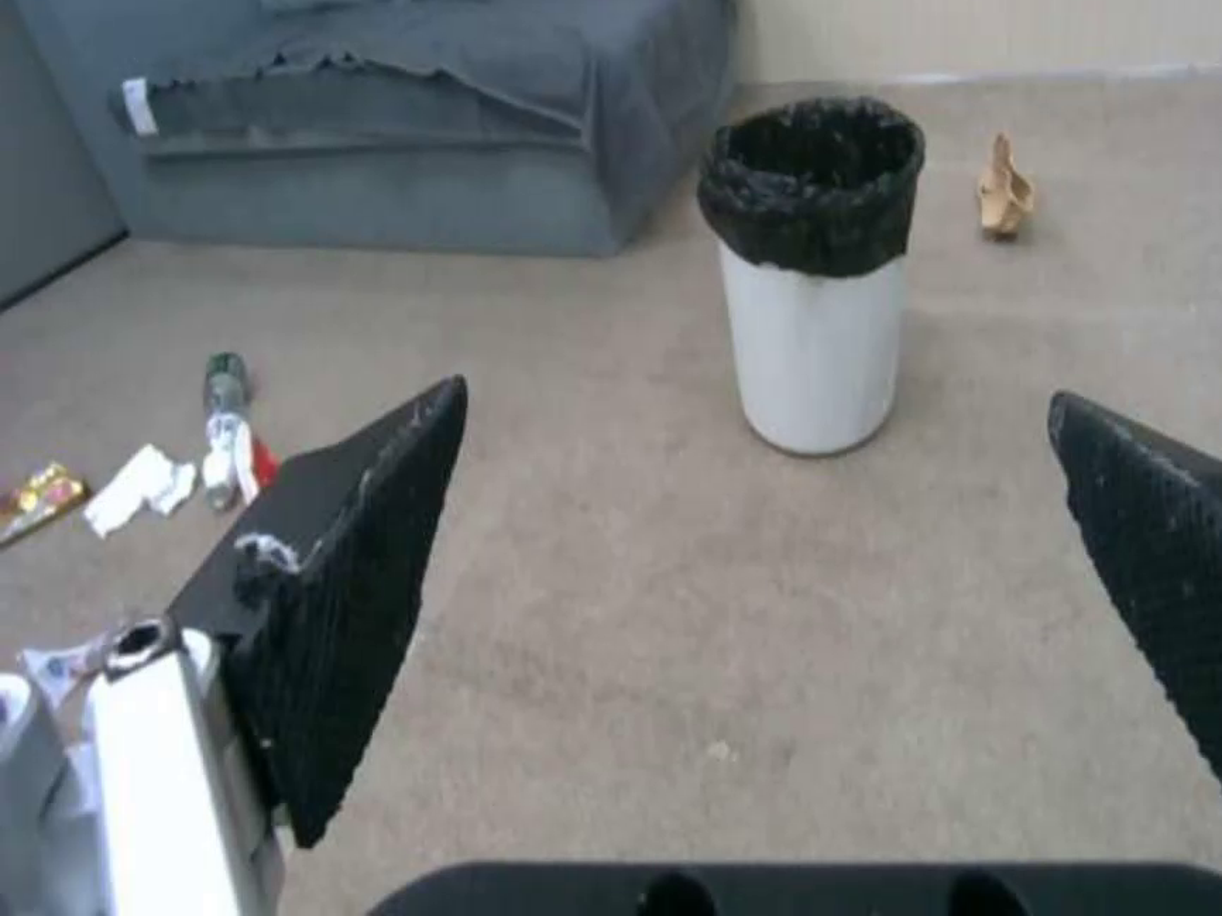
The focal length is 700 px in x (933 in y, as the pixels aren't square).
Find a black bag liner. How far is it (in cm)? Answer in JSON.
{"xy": [806, 191], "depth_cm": 67.1}
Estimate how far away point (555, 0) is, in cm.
135.0
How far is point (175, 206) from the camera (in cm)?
162.6
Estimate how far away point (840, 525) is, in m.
0.750
